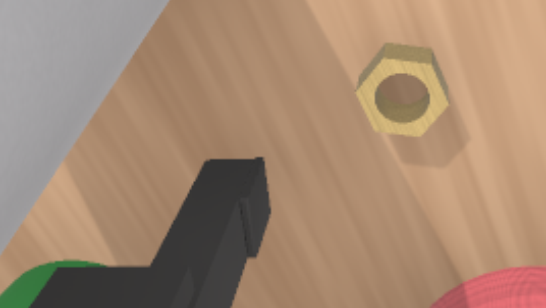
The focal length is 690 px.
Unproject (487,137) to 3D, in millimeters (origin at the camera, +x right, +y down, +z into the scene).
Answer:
(46, -3, 143)

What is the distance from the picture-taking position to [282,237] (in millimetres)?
167

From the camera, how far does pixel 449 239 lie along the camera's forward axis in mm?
158

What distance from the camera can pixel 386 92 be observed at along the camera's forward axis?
0.467 ft

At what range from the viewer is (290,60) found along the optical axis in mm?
143

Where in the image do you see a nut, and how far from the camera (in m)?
(402,113), 0.139 m

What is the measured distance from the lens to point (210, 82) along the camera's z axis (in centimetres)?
14.9

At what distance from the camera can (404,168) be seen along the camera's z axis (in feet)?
0.494

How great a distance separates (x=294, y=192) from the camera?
160 mm

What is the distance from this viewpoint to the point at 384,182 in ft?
0.504
